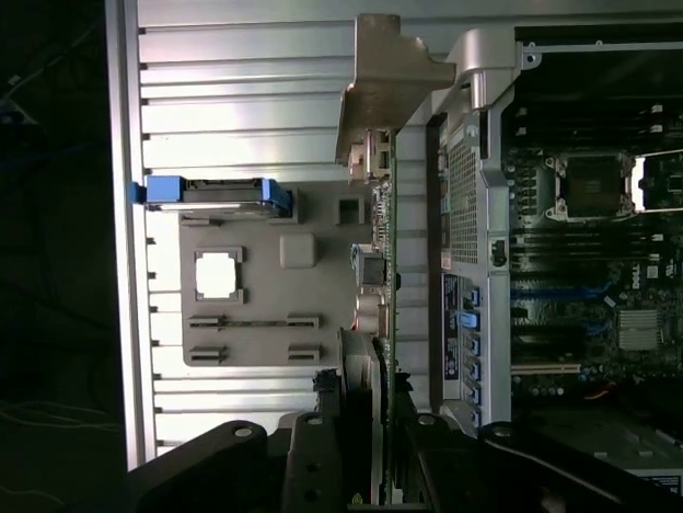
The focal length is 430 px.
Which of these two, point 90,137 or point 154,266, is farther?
point 90,137

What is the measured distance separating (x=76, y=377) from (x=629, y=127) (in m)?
1.552

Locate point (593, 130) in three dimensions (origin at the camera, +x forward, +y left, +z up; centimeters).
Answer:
(46.9, -27.4, 13.6)

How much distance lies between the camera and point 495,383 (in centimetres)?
32.9

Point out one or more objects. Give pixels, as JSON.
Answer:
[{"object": "silver bracket", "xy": [389, 77]}]

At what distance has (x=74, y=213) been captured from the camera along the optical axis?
133.3 centimetres

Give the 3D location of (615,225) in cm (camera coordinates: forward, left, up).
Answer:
(47.1, -30.1, 3.4)

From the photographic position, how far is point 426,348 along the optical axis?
0.496m

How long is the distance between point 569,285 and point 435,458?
0.449 m

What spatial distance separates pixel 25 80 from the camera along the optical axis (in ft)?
4.406

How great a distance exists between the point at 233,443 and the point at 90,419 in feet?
5.135

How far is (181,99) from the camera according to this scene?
0.496 metres

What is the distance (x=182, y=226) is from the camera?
0.490 meters

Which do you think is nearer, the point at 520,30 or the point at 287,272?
the point at 520,30

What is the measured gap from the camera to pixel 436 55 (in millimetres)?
487

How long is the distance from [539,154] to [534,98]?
5.9 cm

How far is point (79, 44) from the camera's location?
1330 millimetres

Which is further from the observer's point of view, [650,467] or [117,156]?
[117,156]
